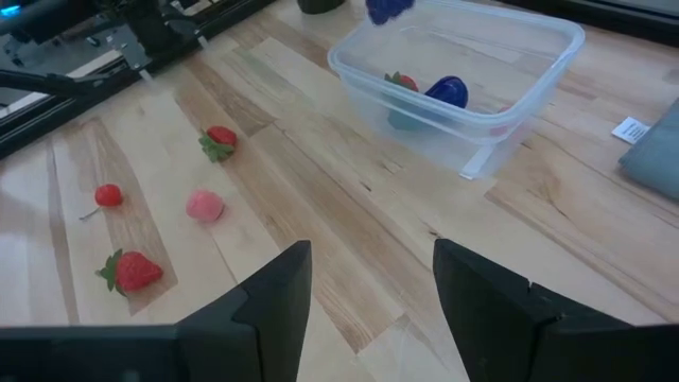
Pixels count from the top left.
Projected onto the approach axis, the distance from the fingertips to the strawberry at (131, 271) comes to 15.4 cm.
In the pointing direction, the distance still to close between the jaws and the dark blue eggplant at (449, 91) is 22.6 cm.
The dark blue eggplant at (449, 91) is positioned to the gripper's right.
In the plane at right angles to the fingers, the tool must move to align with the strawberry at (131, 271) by 19.0 cm left and 10.9 cm down.
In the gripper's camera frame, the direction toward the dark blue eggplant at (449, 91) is up.
